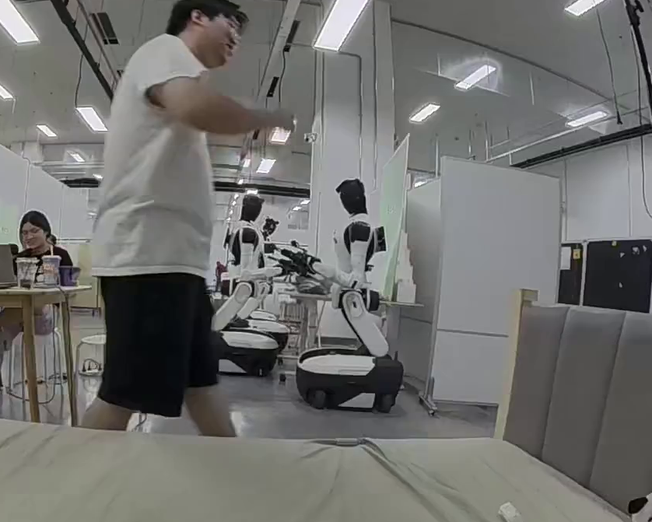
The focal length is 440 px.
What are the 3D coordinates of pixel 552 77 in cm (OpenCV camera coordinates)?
(410.5, -335.0, 705.8)

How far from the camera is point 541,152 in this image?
773.4 centimetres

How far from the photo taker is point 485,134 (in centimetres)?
749.6

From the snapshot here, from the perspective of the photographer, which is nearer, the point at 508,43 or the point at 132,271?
the point at 132,271

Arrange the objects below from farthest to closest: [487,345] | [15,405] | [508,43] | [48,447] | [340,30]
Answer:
1. [508,43]
2. [340,30]
3. [487,345]
4. [15,405]
5. [48,447]

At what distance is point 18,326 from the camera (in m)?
2.052

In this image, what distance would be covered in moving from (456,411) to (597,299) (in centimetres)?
194.7

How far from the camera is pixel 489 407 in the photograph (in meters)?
3.124

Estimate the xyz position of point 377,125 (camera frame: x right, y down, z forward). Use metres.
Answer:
(0.757, -1.875, 6.050)

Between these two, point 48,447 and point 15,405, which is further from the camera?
point 15,405

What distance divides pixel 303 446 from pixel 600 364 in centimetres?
63.5

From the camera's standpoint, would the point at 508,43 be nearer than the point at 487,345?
No

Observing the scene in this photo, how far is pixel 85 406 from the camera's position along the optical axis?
2.258 metres

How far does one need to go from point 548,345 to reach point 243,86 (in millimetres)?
7562

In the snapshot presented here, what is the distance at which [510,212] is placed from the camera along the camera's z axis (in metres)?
3.052

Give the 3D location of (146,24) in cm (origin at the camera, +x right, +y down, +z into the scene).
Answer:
(-249.8, -376.2, 590.5)

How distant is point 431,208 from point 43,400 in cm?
301.9

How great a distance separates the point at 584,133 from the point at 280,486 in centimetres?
813.4

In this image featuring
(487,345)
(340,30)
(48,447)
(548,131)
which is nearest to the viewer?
(48,447)

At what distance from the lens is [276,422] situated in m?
2.410

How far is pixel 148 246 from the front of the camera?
102.6 cm

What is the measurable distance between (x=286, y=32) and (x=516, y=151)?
4.462m

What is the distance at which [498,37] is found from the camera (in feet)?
20.404
